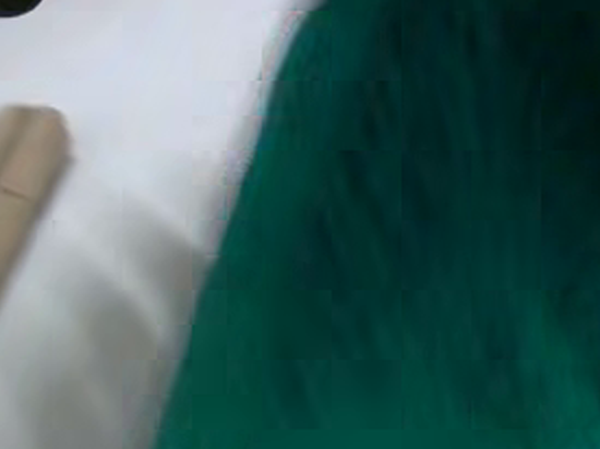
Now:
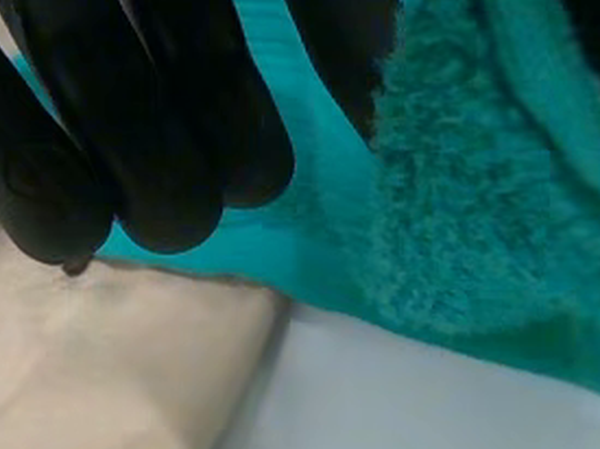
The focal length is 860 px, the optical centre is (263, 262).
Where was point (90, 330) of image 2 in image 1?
out of view
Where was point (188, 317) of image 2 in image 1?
out of view
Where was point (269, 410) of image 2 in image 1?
out of view
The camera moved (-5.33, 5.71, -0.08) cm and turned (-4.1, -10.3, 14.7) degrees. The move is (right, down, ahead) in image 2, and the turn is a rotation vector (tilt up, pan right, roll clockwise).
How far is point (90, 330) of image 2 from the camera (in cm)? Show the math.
Same point in image 1: out of view, so can't triangulate
Depth: about 25.4 cm
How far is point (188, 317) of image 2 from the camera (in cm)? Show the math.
Same point in image 1: out of view, so can't triangulate
Depth: about 23.6 cm
